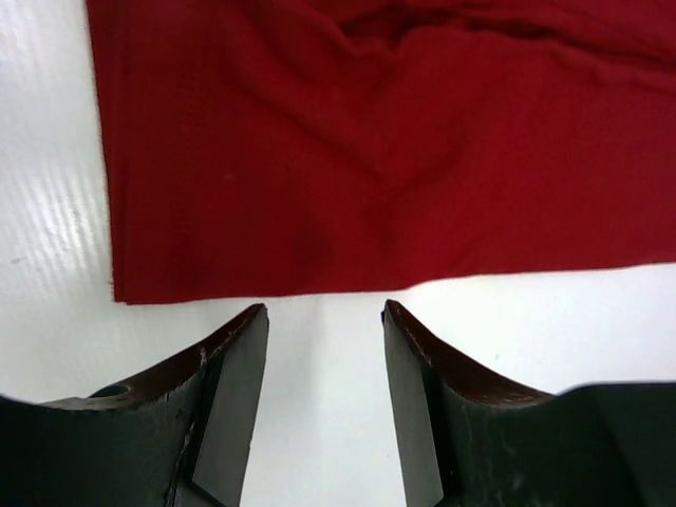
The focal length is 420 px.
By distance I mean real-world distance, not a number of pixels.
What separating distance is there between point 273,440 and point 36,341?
123 millimetres

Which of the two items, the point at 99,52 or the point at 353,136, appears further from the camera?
the point at 353,136

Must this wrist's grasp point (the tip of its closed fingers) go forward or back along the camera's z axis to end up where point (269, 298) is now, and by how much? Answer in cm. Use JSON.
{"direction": "forward", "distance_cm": 4.9}

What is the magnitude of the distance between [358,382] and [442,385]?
0.165 m

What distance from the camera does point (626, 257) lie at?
0.274 metres

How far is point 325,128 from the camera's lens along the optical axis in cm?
17.5

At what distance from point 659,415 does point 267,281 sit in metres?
0.168

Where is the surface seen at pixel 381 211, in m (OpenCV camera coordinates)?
(0.020, -0.021, 0.196)

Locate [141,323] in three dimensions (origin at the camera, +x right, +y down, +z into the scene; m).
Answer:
(-0.087, 0.029, 0.181)

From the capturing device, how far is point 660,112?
0.780 ft

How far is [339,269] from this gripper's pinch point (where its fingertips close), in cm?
5.2

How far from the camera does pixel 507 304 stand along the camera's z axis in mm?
255

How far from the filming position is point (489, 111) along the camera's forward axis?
0.198 m

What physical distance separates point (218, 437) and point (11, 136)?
0.133 m

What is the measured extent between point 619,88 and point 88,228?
0.883 ft

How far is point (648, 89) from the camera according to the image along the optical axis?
9.03 inches

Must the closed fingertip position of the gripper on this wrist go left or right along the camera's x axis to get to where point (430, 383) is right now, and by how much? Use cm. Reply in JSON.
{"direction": "right", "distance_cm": 2.2}

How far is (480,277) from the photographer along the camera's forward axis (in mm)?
240

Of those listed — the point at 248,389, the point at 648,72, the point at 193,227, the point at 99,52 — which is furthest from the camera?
the point at 648,72

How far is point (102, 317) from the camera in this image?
17.4 centimetres

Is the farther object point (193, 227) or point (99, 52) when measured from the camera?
point (193, 227)

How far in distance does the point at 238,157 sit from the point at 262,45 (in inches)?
1.67

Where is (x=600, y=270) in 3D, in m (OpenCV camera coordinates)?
(0.174, 0.010, 0.276)

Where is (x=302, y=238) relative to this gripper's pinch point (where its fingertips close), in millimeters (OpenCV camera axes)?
(-12, -27, 39)

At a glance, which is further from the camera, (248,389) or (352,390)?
(352,390)

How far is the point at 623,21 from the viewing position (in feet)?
0.677

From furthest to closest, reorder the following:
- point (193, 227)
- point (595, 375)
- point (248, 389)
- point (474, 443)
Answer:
point (595, 375), point (193, 227), point (248, 389), point (474, 443)
